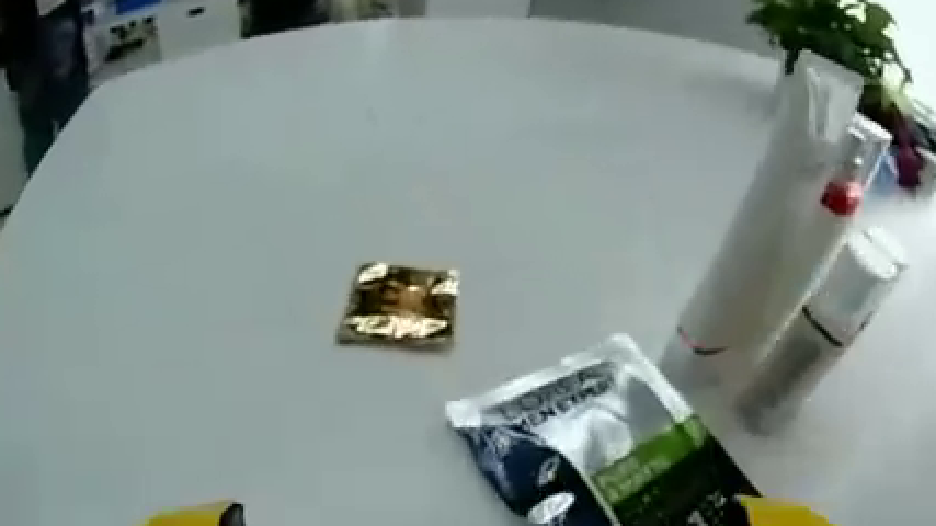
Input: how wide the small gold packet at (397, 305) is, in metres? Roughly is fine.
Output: 0.06 m, roughly.
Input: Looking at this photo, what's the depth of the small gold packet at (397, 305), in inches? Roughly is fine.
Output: It's roughly 10 in from the lens.
